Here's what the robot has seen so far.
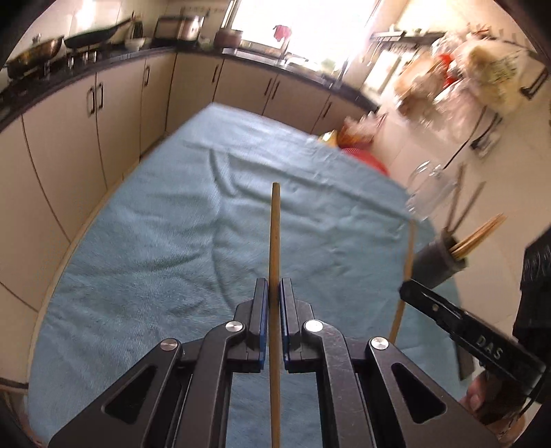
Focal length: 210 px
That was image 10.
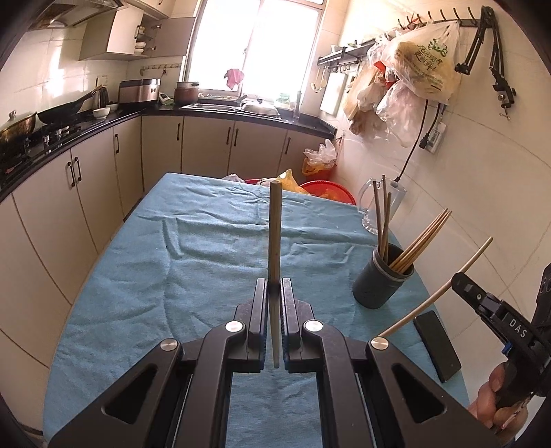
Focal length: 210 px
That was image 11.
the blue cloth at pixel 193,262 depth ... 13.4 inches
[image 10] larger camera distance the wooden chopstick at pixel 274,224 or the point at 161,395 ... the wooden chopstick at pixel 274,224
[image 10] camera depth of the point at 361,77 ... 53.4 inches
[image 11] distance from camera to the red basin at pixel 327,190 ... 40.4 inches
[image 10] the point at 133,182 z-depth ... 9.1 inches
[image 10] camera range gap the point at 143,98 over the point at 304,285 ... 26.2 inches
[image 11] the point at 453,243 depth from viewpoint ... 17.5 inches
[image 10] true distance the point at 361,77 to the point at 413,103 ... 35.5 inches
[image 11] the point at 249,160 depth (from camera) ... 58.0 inches
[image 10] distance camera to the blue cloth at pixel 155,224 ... 8.3 inches
